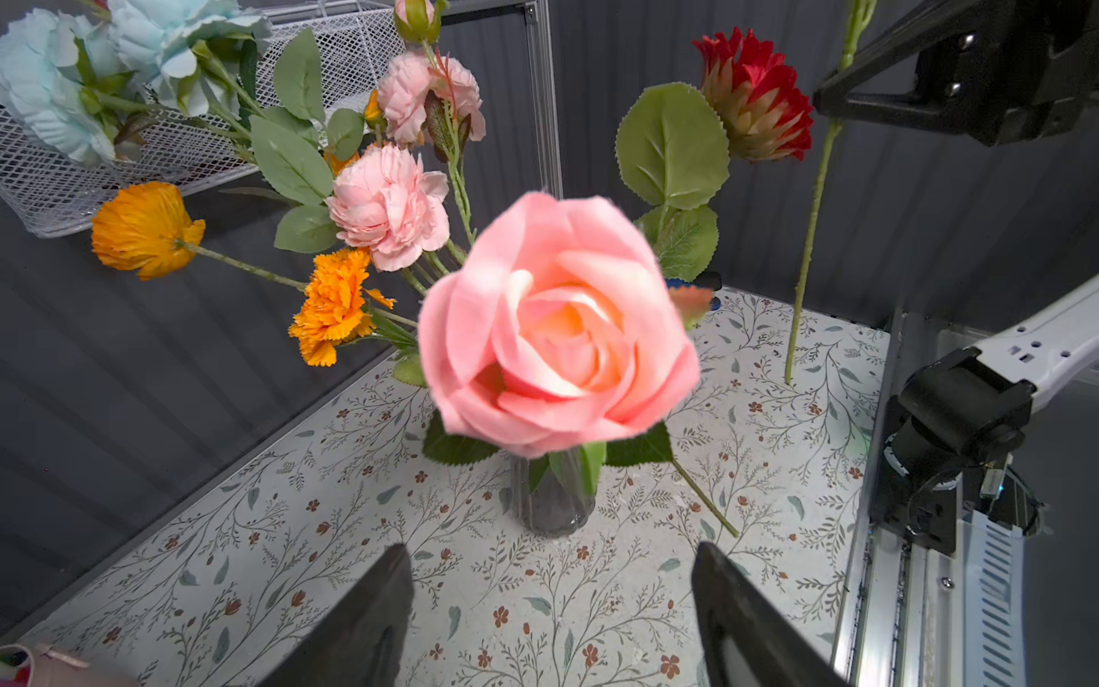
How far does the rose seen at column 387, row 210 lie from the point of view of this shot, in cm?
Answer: Its depth is about 22.7 centimetres.
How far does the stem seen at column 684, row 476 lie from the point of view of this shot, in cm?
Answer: Its depth is about 47.4 centimetres.
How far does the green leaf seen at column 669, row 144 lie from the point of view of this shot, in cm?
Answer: Its depth is about 24.3 centimetres.
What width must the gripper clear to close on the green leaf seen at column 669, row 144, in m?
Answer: Probably around 0.067 metres.
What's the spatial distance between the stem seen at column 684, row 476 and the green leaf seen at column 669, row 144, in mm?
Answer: Straight line: 368 millimetres.
